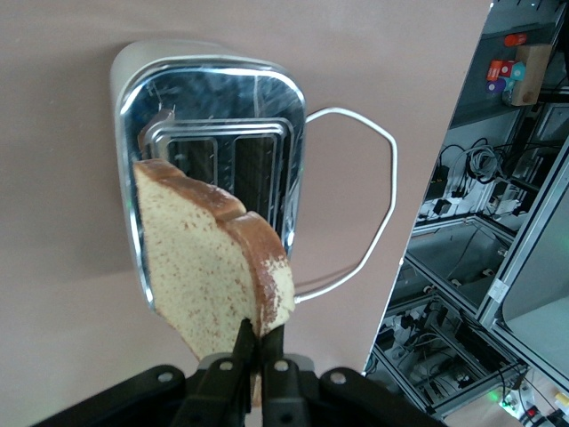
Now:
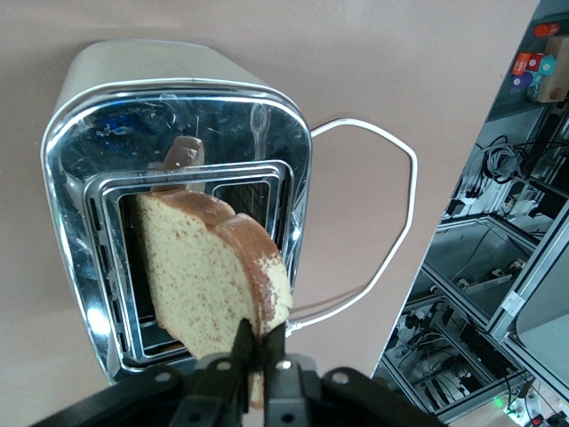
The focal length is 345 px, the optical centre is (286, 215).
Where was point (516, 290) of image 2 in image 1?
[501, 277]
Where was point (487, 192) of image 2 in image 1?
[472, 192]
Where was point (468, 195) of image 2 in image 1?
[453, 195]
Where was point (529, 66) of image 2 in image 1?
[502, 72]
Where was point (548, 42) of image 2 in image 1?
[517, 50]
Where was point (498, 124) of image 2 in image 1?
[477, 126]
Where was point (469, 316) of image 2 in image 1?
[461, 309]
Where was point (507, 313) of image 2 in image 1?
[493, 300]
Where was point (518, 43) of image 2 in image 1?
[476, 44]
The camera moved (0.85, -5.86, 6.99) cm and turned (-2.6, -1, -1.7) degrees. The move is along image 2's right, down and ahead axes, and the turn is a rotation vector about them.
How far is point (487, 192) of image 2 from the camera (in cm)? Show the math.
In image 1: (472, 192)
Lens distortion: small
With the camera's turn undone = (472, 192) rotated by (2.6, 1, 1.7) degrees = (481, 182)
Disparity in y = 182 - 192 = -10 px
Pixels from centre = 182 - 215 = -33 px
Depth = (focal length * move down - pixels from centre * move ahead) / disparity = (345 * (-5.86) - (-33) * 6.99) / (-10) = (-2021.7 - (-230.67)) / (-10) = -1791.03 / (-10) = 179.1 cm
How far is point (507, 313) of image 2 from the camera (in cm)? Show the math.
In image 1: (493, 300)
Lens distortion: small
With the camera's turn undone = (493, 300) rotated by (2.6, 1, 1.7) degrees = (497, 291)
Disparity in y = 291 - 313 = -22 px
Pixels from centre = 291 - 215 = 76 px
Depth = (focal length * move down - pixels from centre * move ahead) / disparity = (345 * (-5.86) - 76 * 6.99) / (-22) = (-2021.7 - 531.24) / (-22) = -2552.94 / (-22) = 116.0 cm
